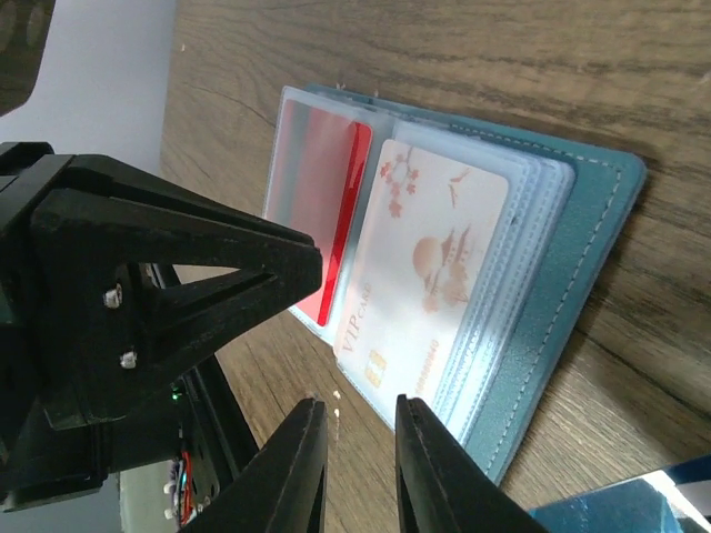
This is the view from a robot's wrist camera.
Query: How far across, left or right, is the white card at pixel (436, 205) from the jaws in cm? Round it. Use a full sentence.
Result: To be in line with the white card at pixel (436, 205), the fingertips should slide 2 cm right.
Query: sideways offset the red credit card at pixel (337, 141) vs gripper
Give it in cm. Round it. Use a full sentence.
Result: To be in line with the red credit card at pixel (337, 141), the fingertips should slide 1 cm left.
Query: Is the red credit card at pixel (337, 141) beyond where the jaws end up after a 20 cm advance along their pointing direction? Return a boolean.
Result: False
